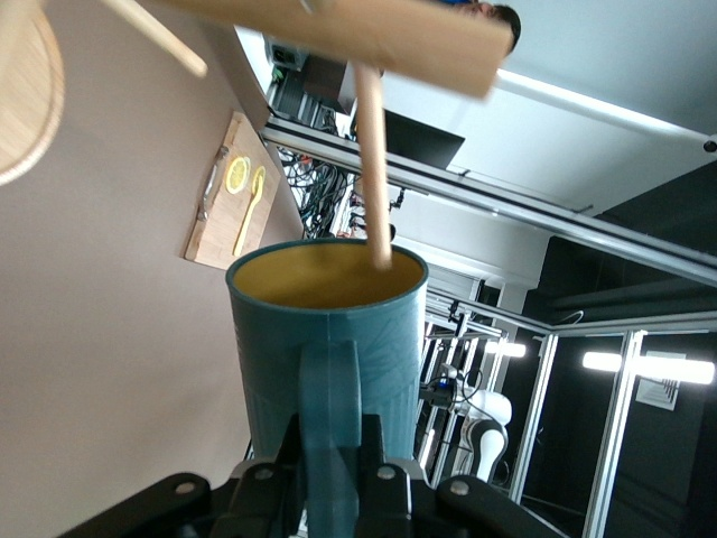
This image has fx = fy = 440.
Q1. What's the depth to the spot at pixel (391, 499)? (in metres)
A1. Roughly 0.102 metres

Q2. distance from camera to the spot at pixel (184, 114)? (in metres)
A2. Roughly 0.521 metres

Q3. Give the range difference of the spot at pixel (119, 76) relative to the spot at pixel (341, 417). (in metres)
A3. Roughly 0.272 metres

